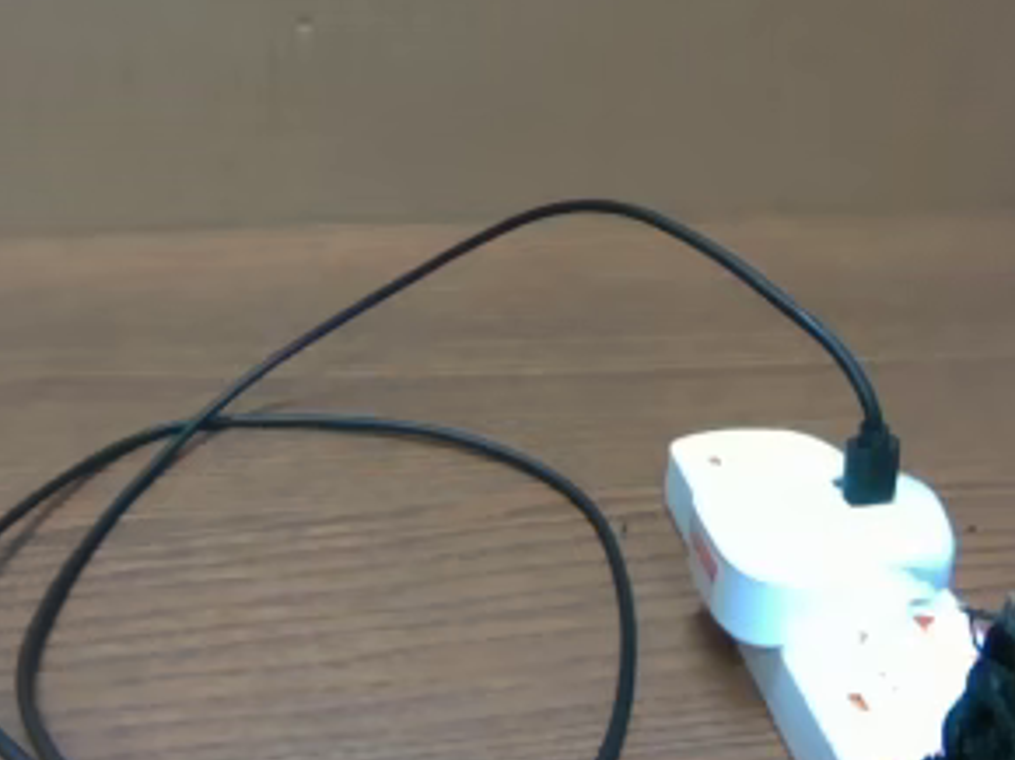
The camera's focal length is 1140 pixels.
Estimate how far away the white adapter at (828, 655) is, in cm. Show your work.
Physical size: about 5.8 cm
Opposite edges: (761, 692), (946, 592)
Size in the image = sqrt((946 - 761)^2 + (692 - 592)^2) = 210 px
Distance = focal length * physical size / size in the image = 1140 * 5.8 / 210 = 31.5 cm
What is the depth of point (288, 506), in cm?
41.2
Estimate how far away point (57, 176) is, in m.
0.62
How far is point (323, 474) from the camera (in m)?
0.43
